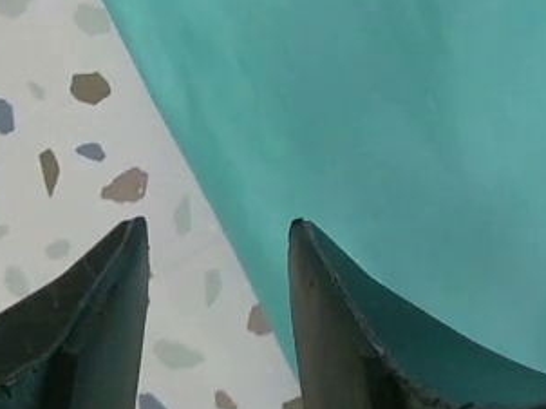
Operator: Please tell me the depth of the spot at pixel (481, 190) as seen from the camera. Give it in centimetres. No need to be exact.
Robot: Looks like 22 cm.
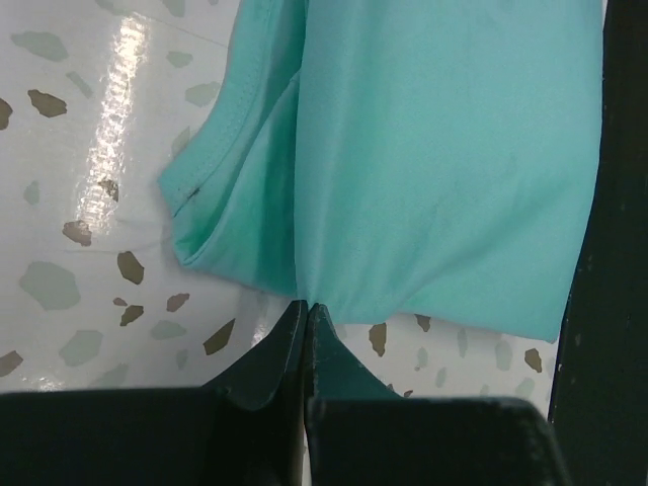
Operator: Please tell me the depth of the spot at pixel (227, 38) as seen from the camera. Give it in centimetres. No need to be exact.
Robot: Looks like 17 cm.
